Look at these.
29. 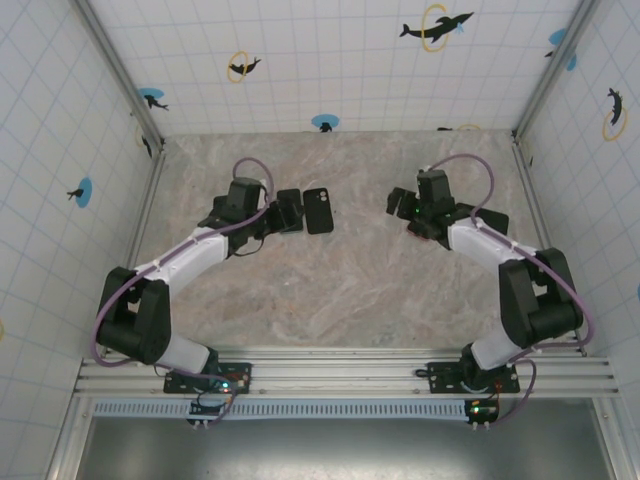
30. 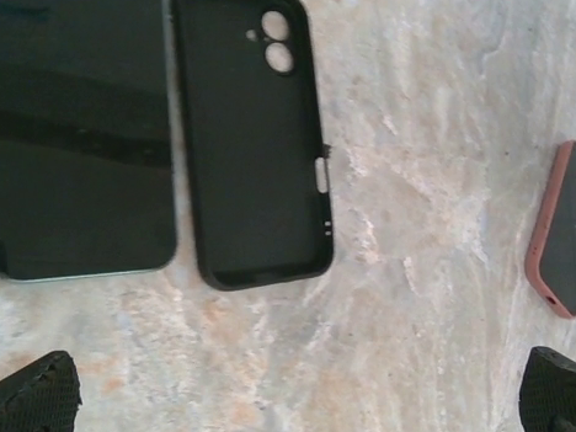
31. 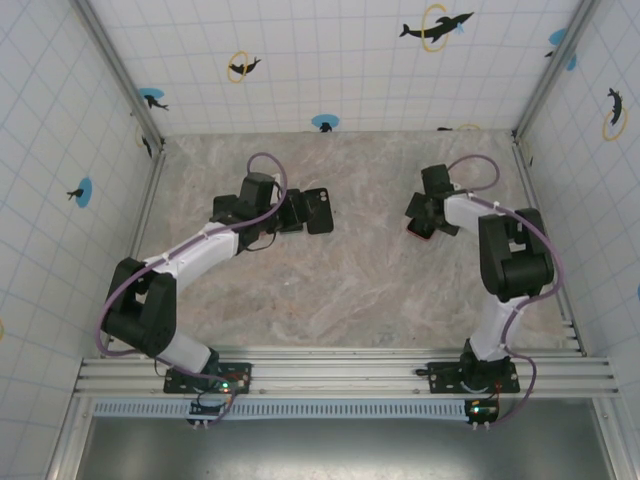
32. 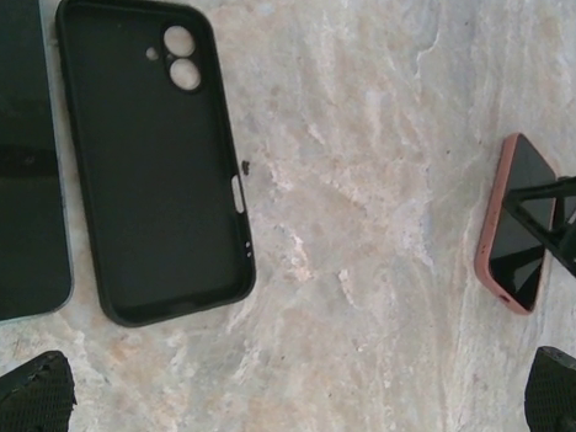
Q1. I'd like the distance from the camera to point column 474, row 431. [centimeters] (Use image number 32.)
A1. About 33.2 centimetres

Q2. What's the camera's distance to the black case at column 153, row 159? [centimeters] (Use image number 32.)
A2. About 22.6 centimetres

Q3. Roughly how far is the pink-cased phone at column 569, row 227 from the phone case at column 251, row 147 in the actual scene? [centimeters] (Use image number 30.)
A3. About 30.3 centimetres

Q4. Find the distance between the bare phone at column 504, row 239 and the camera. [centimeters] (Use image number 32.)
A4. About 37.5 centimetres

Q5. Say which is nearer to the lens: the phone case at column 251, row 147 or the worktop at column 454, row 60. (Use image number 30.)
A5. The phone case

